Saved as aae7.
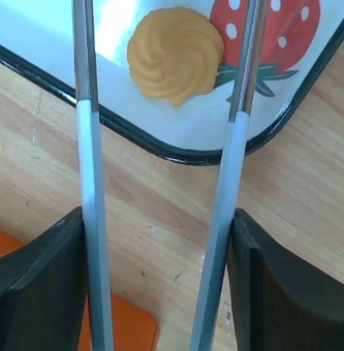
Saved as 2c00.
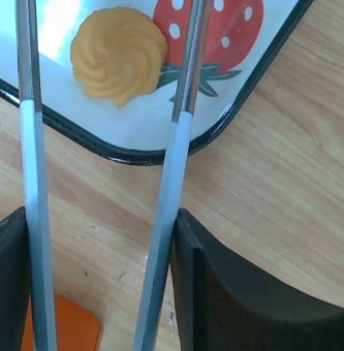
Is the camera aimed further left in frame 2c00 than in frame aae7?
no

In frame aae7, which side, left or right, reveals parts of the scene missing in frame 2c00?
left

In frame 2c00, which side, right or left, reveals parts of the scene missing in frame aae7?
right

